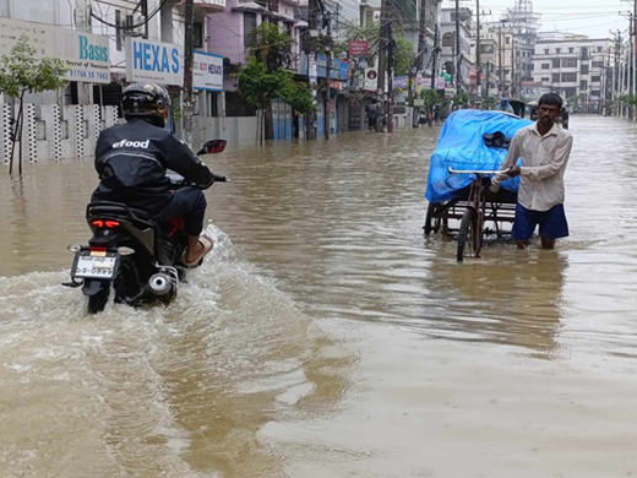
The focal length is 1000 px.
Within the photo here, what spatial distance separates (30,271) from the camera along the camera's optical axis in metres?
8.41

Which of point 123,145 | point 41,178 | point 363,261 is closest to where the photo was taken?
point 123,145

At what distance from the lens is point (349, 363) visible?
540 cm

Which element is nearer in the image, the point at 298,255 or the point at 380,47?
the point at 298,255

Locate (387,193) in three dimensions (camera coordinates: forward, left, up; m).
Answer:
(16.41, -1.14, 0.76)

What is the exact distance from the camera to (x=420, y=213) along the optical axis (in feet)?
43.4

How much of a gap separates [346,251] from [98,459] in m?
6.04

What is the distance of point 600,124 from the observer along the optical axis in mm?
75502

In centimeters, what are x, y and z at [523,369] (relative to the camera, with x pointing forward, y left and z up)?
(528, -108, -69)

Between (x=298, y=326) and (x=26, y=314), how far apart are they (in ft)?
5.69

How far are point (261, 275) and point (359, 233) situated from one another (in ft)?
9.92

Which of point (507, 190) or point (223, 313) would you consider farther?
point (507, 190)

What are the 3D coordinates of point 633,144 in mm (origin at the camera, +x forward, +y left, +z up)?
(35290, -11102, 3342)

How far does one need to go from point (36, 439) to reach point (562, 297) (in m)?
4.50

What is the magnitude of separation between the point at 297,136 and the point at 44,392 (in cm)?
4555

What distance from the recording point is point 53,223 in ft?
38.8

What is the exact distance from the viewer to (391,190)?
16.9 metres

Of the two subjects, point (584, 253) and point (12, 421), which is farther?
point (584, 253)

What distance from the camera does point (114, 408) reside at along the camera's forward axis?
444 centimetres

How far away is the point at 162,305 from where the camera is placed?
6.32 m

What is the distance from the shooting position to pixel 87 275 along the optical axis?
5.72 metres

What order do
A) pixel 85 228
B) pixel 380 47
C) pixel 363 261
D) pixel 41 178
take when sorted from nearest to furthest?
pixel 363 261 → pixel 85 228 → pixel 41 178 → pixel 380 47

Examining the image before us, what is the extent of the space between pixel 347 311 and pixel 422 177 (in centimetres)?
1358
